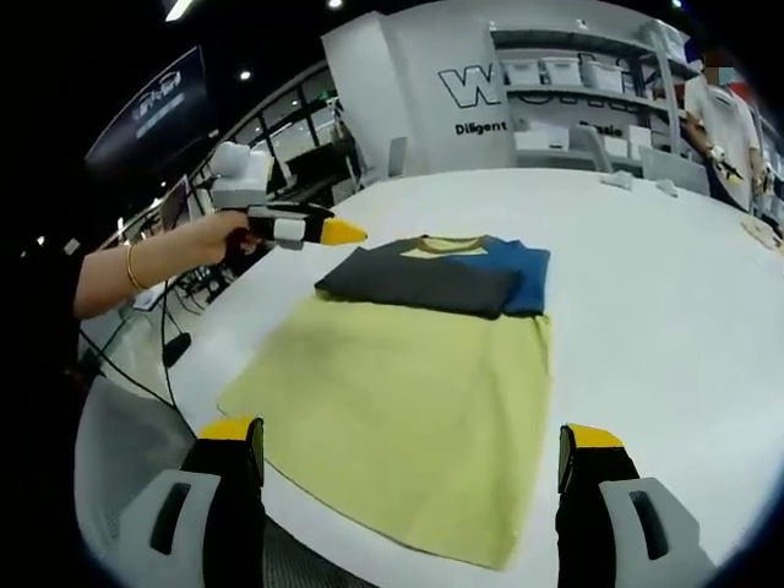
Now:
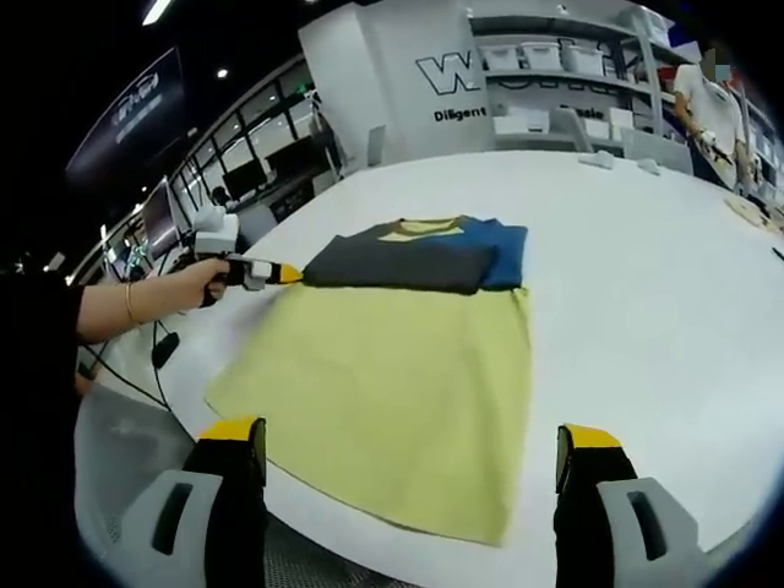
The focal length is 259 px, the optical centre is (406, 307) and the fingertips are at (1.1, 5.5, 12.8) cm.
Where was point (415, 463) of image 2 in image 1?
[428, 486]
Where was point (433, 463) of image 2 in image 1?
[445, 487]
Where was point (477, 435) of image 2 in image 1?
[491, 461]
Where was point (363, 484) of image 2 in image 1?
[376, 504]
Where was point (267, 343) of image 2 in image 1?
[282, 354]
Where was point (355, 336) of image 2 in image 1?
[374, 355]
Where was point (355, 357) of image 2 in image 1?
[373, 376]
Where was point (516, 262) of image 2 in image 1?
[539, 288]
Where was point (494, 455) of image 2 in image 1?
[507, 480]
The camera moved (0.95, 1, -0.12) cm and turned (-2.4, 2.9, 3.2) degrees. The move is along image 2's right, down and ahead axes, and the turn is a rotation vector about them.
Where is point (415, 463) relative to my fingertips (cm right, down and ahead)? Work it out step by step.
Same point in image 1: (428, 486)
Lens distortion: too large to triangulate
Depth by eye ≈ 16.2 cm
Right of the camera ≈ 0.7 cm
Down from the camera ≈ 11.2 cm
From the fingertips = (right, down, depth) − fingertips = (0.7, 11.2, 16.2) − (1.1, 5.5, 12.8) = (-0.4, 5.7, 3.4) cm
If I closed now, would that point be between the fingertips? no
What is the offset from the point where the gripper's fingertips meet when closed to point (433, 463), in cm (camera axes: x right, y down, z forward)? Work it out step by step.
Same point in image 1: (445, 487)
Lens distortion: too large to triangulate
Depth by eye ≈ 15.9 cm
Right of the camera ≈ 1.9 cm
Down from the camera ≈ 11.1 cm
From the fingertips = (right, down, depth) − fingertips = (1.9, 11.1, 15.9) − (1.1, 5.5, 12.8) = (0.8, 5.6, 3.1) cm
If I closed now, would that point be between the fingertips? no
